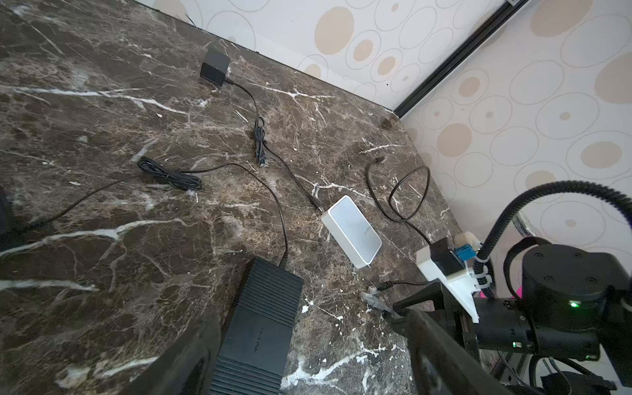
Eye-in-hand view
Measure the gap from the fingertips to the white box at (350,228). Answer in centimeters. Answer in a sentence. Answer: The white box is 27.4 centimetres away.
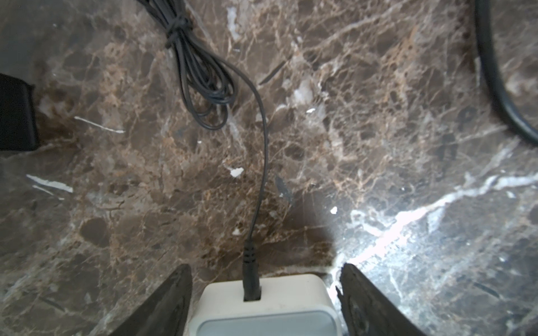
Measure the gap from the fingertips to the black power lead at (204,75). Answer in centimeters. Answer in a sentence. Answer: The black power lead at (204,75) is 9.9 centimetres away.
